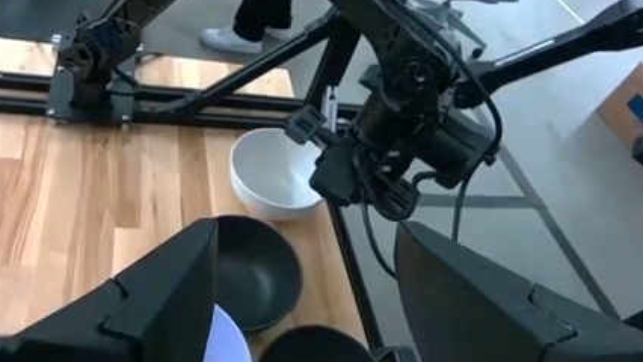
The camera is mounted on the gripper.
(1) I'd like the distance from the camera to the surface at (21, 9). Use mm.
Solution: 2098 mm.
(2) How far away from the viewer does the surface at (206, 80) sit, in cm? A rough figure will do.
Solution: 89 cm.
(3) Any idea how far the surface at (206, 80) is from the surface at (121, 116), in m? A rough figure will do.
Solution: 0.20 m.
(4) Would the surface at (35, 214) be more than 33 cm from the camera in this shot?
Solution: Yep.
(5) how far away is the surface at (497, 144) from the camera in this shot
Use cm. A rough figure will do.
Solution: 55 cm.
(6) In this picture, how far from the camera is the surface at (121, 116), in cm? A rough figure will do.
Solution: 74 cm.
